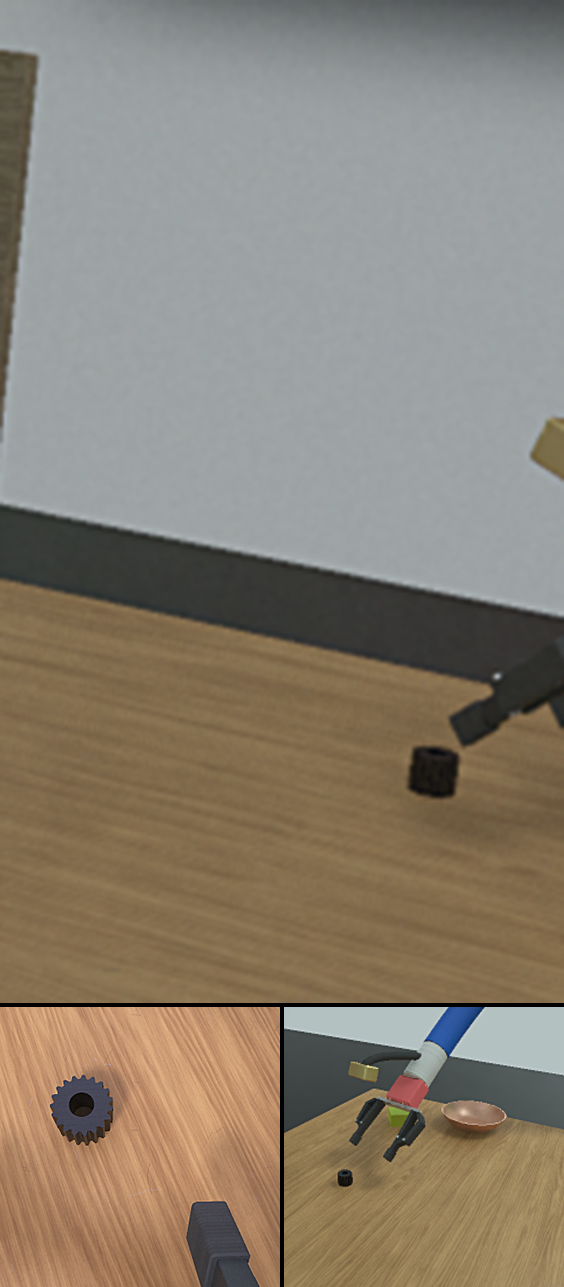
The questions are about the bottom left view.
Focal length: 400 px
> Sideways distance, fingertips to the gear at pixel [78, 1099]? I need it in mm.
10 mm right.
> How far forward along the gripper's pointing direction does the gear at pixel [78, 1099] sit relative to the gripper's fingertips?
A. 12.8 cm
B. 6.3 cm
B. 6.3 cm
